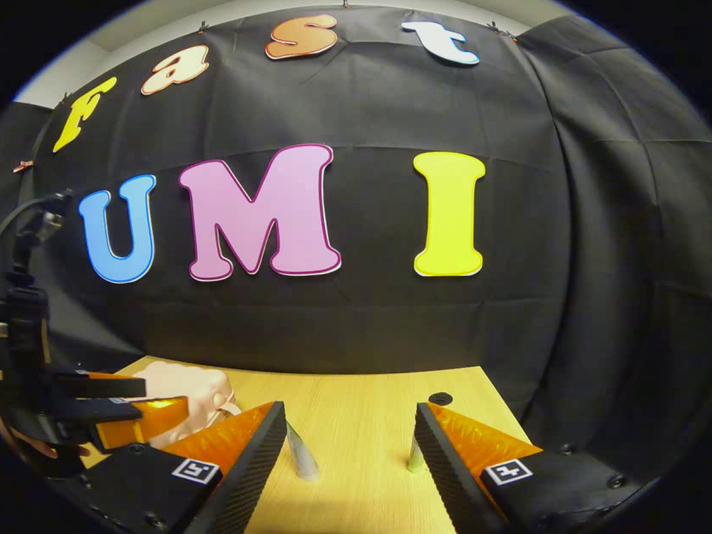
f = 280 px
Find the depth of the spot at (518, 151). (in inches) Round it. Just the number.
21
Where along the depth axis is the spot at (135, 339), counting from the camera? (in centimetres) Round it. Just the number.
64
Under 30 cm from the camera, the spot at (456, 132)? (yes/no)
No.
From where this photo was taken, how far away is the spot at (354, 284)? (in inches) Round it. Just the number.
23
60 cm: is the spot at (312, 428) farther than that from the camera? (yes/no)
No.
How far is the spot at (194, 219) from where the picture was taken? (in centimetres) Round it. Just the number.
53
